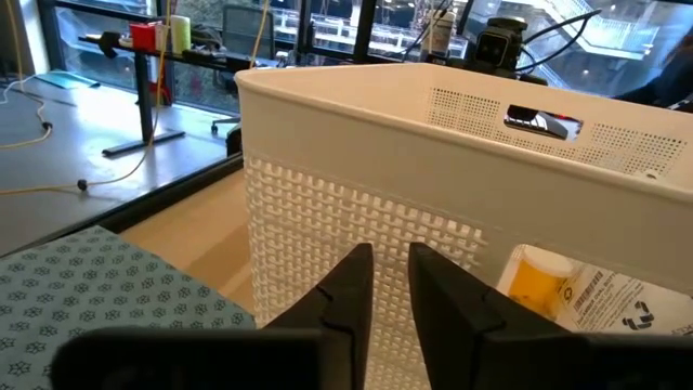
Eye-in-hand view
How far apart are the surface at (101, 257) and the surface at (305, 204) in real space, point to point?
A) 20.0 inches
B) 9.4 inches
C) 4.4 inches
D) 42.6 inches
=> B
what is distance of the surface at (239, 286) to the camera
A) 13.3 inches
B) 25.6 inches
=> A
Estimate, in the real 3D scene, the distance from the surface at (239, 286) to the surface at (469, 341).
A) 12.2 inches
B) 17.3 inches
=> A
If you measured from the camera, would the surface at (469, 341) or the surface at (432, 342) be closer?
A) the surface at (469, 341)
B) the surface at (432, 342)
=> A
